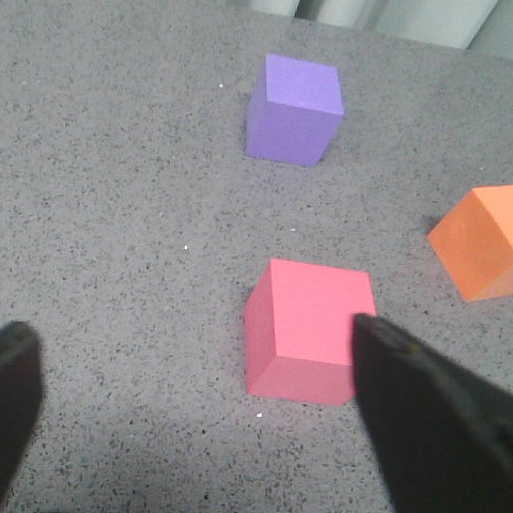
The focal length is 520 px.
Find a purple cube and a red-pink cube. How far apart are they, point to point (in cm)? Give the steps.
Purple cube: pixel (296, 111), depth ≈ 39.7 cm
Red-pink cube: pixel (301, 307), depth ≈ 28.8 cm
Gap in the image plane ≈ 13.4 cm
Depth gap = 39.7 - 28.8 = 10.9 cm
Total distance = √(gap in the image plane² + depth gap²) = √(13.4² + 10.9²) = 17.3 cm
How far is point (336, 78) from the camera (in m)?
0.424
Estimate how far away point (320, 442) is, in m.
0.307
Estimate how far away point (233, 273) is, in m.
0.366
